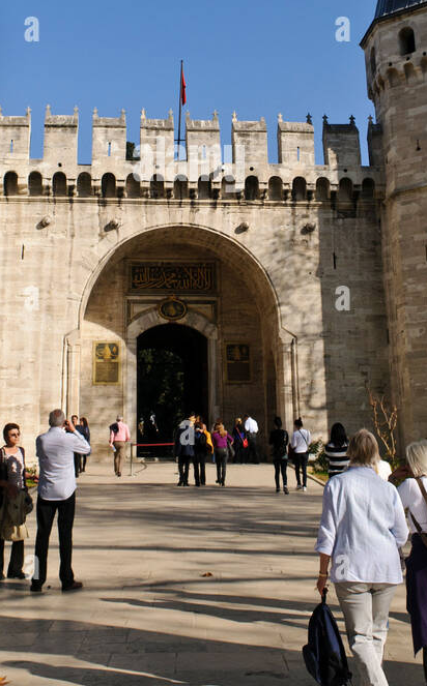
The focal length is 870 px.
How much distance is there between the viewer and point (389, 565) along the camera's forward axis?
463 centimetres

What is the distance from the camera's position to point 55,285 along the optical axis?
851 inches

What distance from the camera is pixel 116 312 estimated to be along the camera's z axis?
23998 mm

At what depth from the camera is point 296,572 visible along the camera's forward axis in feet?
28.9

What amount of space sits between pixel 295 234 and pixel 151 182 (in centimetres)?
400

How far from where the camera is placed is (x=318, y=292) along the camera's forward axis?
22.6m

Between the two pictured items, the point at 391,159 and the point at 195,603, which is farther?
the point at 391,159

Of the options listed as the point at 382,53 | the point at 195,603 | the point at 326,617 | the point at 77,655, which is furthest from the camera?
the point at 382,53

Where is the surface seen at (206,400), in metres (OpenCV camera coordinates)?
(-0.20, 1.58, 25.38)

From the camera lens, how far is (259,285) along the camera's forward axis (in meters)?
23.1

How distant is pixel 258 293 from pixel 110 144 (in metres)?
5.66

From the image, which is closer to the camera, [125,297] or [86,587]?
[86,587]

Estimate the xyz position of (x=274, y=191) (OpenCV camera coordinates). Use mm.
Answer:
(1601, -3992, 22744)

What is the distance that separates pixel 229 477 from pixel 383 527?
50.2 feet

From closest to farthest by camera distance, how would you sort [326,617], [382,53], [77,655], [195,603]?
[326,617], [77,655], [195,603], [382,53]

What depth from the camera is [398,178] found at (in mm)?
21591

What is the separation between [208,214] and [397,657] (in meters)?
17.4

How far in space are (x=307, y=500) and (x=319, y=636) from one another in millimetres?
11383

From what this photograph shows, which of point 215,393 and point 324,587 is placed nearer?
point 324,587

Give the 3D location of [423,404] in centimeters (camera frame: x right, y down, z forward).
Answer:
(477, 133, 2047)

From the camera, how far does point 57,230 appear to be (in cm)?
2184

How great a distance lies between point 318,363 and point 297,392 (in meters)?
0.91

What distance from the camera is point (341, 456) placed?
1141 cm
